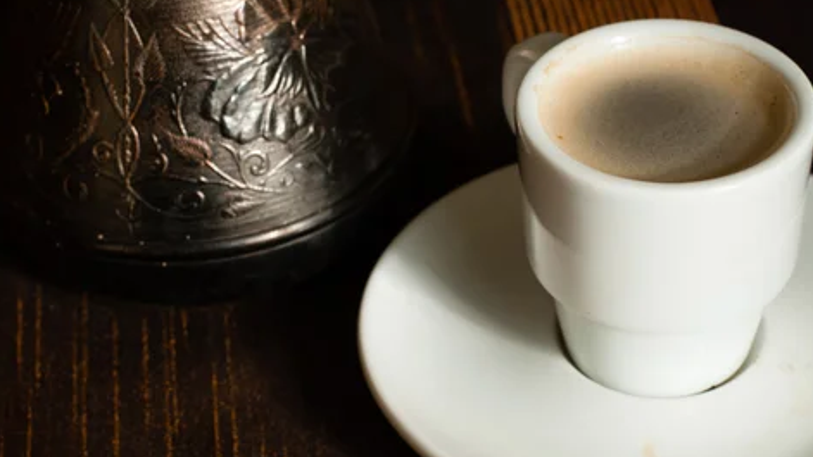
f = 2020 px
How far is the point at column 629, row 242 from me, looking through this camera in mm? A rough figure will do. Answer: About 425 millimeters.
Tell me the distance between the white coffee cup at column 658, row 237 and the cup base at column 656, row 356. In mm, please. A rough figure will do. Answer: About 43 millimeters.
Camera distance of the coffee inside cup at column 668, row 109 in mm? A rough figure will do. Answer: About 448 millimeters.
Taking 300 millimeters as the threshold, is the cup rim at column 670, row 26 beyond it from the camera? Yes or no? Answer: Yes.
